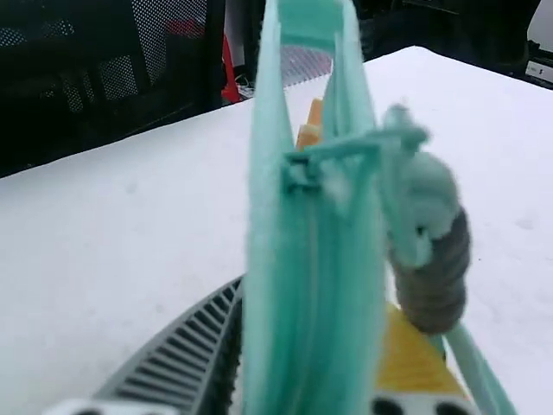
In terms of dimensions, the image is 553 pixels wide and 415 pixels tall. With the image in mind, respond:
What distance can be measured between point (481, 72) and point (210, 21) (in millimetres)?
433

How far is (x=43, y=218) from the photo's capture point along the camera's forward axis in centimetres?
37.0

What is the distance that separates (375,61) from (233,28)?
5.754ft

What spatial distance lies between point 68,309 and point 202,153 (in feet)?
0.727

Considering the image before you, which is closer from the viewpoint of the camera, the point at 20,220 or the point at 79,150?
the point at 20,220

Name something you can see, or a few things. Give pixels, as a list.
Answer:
- pull cord (405,217)
- slider (302,169)
- grey bead (436,273)

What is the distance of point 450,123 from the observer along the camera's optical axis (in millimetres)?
500

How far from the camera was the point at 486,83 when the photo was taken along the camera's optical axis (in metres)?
0.594

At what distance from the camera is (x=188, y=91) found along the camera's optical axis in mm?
667

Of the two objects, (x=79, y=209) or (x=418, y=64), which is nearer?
(x=79, y=209)

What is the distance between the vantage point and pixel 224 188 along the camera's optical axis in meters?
0.399

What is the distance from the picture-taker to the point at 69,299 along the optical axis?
297 mm

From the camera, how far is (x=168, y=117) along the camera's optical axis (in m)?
0.670

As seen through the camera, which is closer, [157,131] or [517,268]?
[517,268]

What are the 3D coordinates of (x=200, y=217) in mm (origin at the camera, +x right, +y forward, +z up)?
(-71, 365, -8)

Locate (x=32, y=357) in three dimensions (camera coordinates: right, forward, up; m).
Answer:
(-0.164, 0.261, -0.099)

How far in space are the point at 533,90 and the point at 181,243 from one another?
1.820ft

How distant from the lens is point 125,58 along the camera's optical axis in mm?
551
